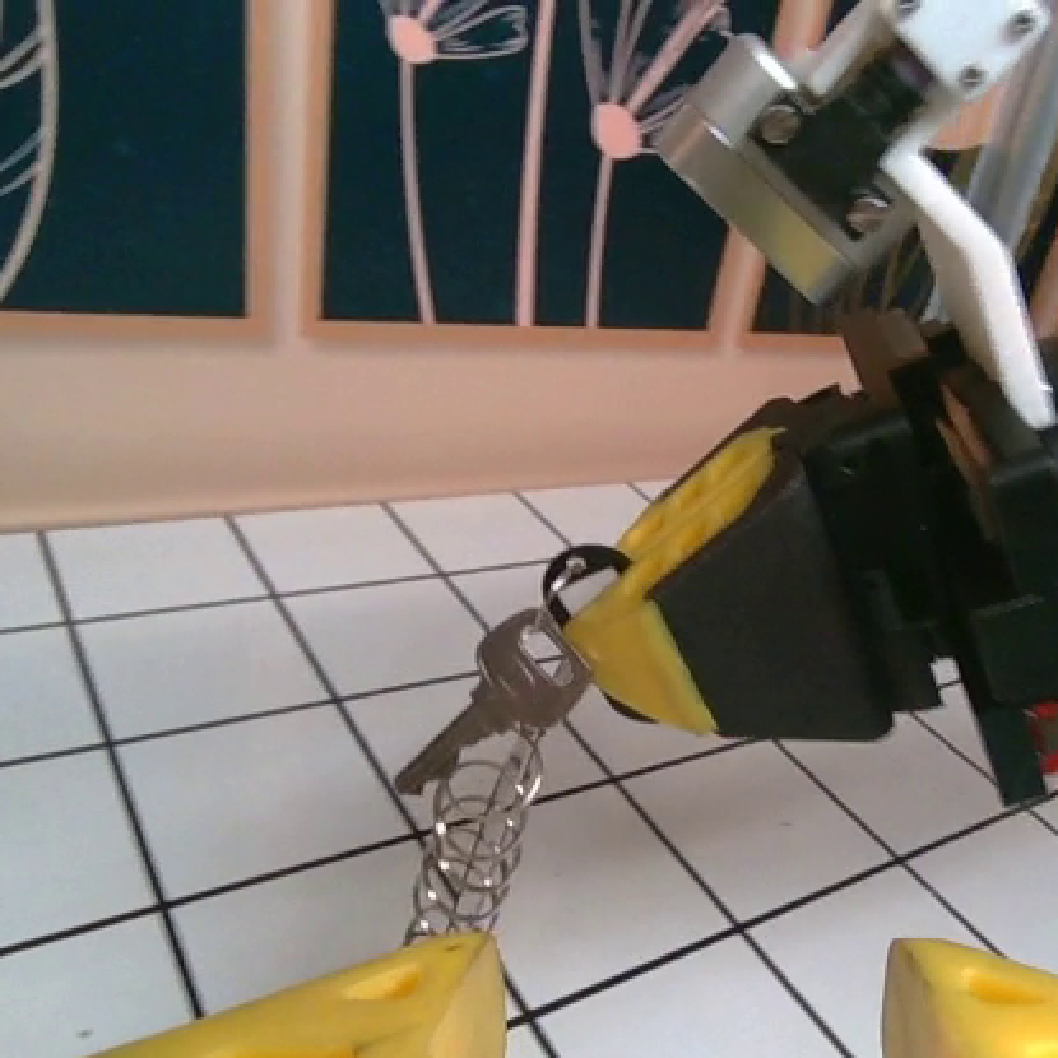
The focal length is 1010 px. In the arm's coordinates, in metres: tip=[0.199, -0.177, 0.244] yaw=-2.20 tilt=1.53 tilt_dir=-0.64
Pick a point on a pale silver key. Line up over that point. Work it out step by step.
Pale silver key: pixel (506, 694)
Going straight down, the gripper lands: below the picture
Offset right in the picture: about -0.029 m
Offset up in the picture: about 0.118 m
Picture right, in the arm's axes = (cos(yaw), sin(yaw)) = (cos(-2.20), sin(-2.20)) = (-0.589, -0.808)
Picture up, in the arm's axes = (-sin(yaw), cos(yaw)) = (0.808, -0.589)
Move = offset right * picture right + offset up * picture up = -0.029 * (-0.589, -0.808) + 0.118 * (0.808, -0.589) = (0.112, -0.046) m
Target = tip + move = (0.199, -0.177) + (0.112, -0.046) = (0.311, -0.223) m
Distance to move = sqrt(0.112^2 + (-0.046)^2) = 0.121 m
Lined up already (within 0.02 m)? 0.121 >= 0.02, so no
